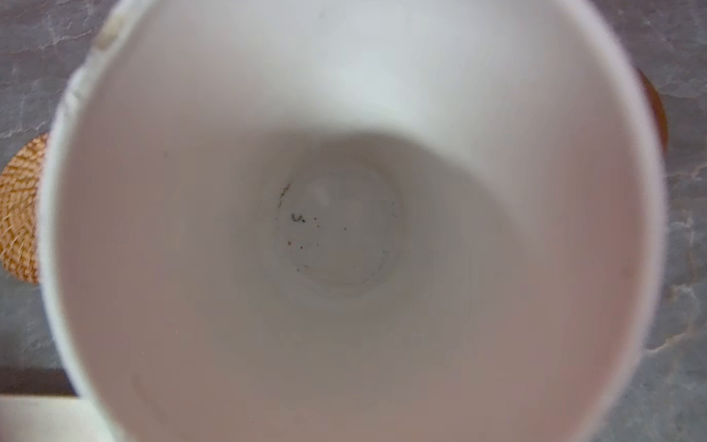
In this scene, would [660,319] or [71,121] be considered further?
[660,319]

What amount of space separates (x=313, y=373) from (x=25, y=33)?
368 mm

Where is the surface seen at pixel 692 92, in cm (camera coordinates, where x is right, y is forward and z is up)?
(21.6, 24.1, 7.8)

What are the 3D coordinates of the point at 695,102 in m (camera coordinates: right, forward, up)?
(0.216, 0.240, 0.071)

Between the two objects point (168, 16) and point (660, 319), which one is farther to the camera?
point (660, 319)

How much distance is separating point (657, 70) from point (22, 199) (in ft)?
1.47

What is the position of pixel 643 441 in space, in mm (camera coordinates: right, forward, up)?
(157, 211, -112)

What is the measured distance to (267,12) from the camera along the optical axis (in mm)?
52

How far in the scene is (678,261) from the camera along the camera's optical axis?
8.88 inches

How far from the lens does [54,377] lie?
0.22m

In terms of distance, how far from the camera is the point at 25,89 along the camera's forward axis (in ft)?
0.83

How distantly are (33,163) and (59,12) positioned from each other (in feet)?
0.42

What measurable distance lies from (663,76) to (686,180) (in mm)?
65

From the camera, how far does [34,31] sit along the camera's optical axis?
262mm

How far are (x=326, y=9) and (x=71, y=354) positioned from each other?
2.31 inches

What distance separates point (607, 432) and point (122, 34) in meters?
0.28

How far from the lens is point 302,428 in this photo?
0.06 m

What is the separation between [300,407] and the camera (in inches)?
2.72

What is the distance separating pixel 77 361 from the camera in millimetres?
42

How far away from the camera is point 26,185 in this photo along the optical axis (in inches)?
9.28
